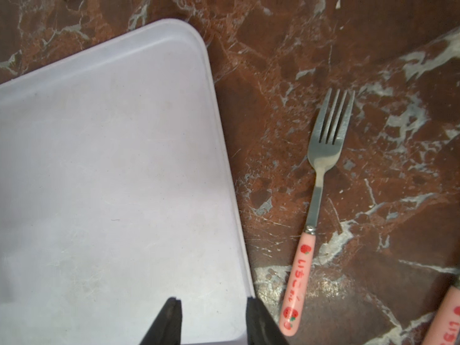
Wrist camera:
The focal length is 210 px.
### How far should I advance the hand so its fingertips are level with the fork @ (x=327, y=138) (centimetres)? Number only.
9.9

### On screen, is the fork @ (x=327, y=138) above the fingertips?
yes

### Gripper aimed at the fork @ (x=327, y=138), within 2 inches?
no

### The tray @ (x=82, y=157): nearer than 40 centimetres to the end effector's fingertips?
yes

